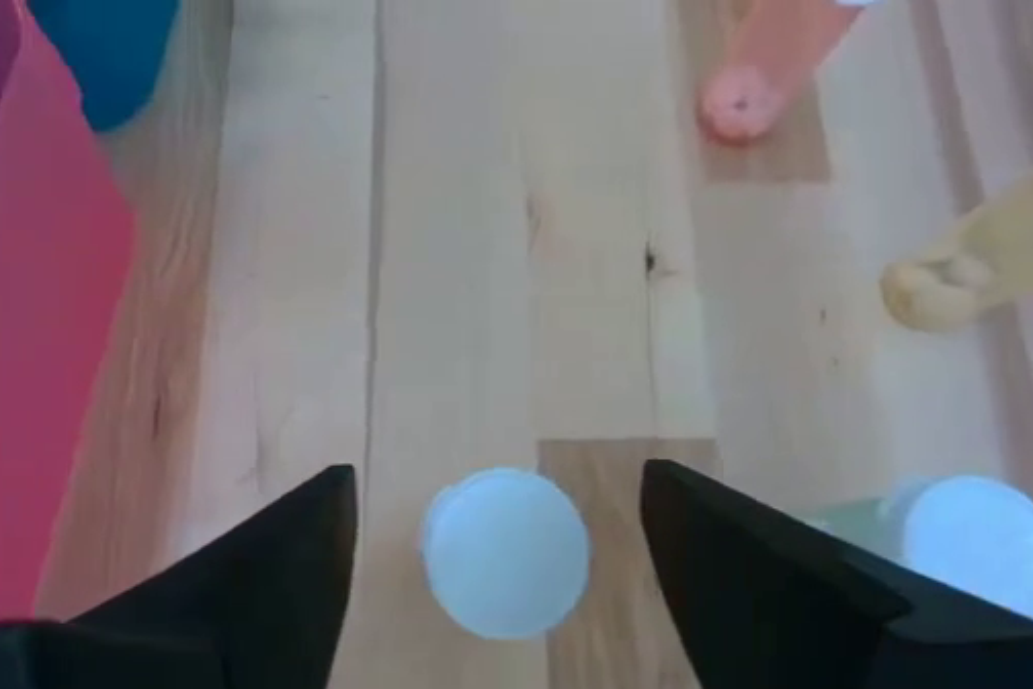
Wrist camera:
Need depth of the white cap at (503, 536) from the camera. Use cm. 10.3 centimetres.
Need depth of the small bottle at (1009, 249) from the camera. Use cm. 14.5 centimetres.
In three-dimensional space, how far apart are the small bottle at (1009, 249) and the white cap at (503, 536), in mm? 135 millimetres.
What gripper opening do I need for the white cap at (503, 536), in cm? 2.5 centimetres.
